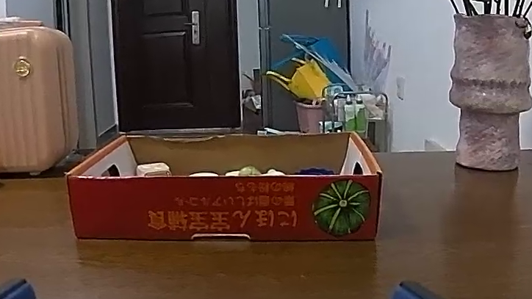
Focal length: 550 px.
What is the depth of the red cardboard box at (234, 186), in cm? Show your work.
Real size ≈ 32.3 cm
Opposite edges: (66, 185), (383, 187)
Size in pixels = √((383 - 66)² + (187 - 185)²) = 317 px
Depth = focal length · real size / size in pixels = 550 · 32.3 / 317 = 56.0 cm
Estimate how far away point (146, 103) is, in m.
5.175
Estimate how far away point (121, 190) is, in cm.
55.0
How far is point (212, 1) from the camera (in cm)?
494.5
